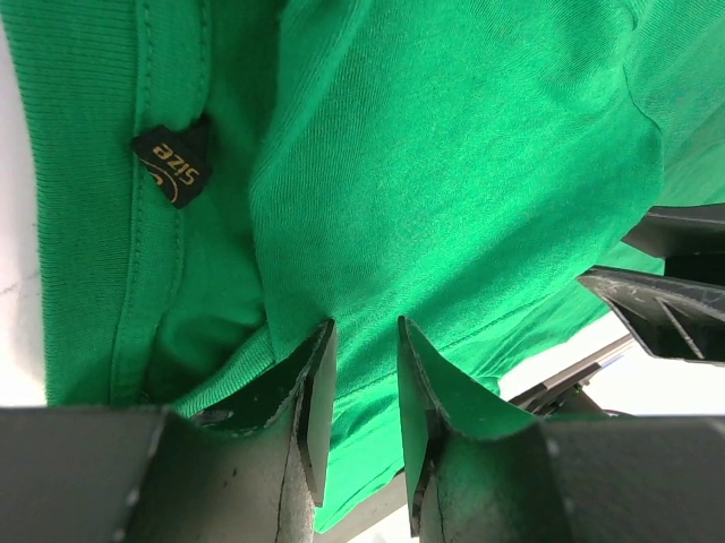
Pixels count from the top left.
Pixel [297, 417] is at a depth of 3.0 inches.
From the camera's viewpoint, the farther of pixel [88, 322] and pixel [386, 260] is pixel [386, 260].
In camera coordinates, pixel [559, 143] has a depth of 6.1 inches.
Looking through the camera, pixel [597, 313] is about 15.8 inches away.
